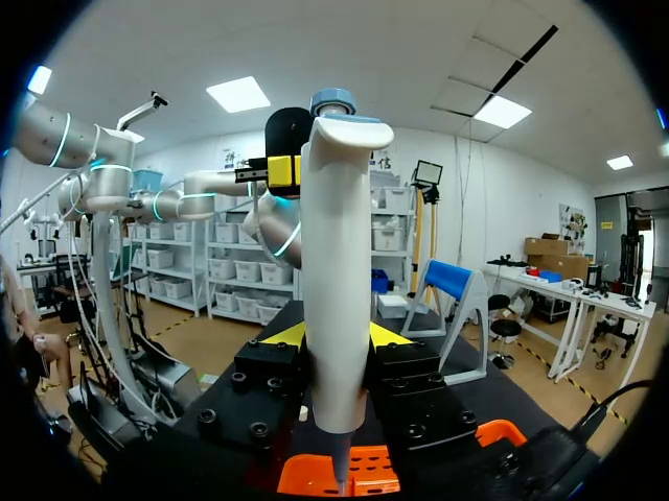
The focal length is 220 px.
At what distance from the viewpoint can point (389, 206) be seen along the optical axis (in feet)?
7.195

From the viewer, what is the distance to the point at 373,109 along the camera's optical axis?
2.280 m

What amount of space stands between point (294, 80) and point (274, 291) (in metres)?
2.423

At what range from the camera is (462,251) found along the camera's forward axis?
8.696 feet

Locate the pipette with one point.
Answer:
(335, 282)

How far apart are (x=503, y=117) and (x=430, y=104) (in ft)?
3.190

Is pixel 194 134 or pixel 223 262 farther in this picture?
pixel 194 134

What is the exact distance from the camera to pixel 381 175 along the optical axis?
2.676 meters

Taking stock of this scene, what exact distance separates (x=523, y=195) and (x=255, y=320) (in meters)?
4.250

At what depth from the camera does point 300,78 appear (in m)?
1.719

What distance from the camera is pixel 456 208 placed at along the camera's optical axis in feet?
8.638

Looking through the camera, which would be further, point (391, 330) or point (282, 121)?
point (391, 330)

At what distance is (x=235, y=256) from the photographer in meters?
2.810

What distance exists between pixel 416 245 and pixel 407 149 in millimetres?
1426

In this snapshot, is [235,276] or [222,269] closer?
[222,269]

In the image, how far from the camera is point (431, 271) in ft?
2.057

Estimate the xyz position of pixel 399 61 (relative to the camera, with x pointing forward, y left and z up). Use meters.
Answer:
(1.369, -0.526, 1.587)

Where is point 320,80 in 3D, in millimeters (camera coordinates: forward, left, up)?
(1767, 188, 1633)
